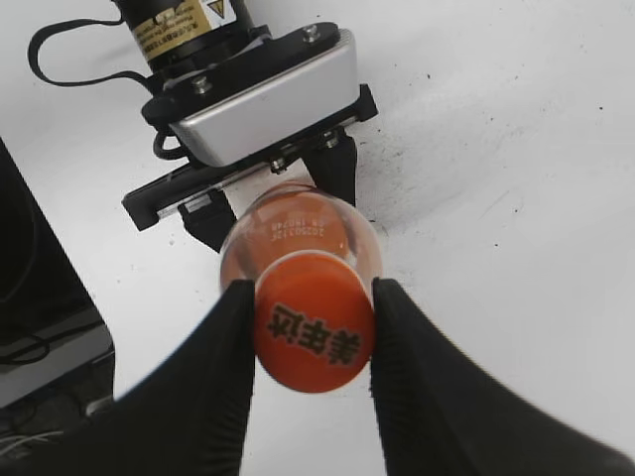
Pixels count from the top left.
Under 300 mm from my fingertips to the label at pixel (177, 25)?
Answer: Yes.
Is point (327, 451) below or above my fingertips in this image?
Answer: Below.
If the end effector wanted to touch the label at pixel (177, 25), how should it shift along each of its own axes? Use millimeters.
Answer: Left 57 mm / up 62 mm / forward 130 mm.
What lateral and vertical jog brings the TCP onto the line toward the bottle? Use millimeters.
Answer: Left 1 mm / up 16 mm.
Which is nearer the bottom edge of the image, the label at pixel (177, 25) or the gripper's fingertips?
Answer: The gripper's fingertips.
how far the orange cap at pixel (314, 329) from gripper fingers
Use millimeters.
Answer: About 13 mm.
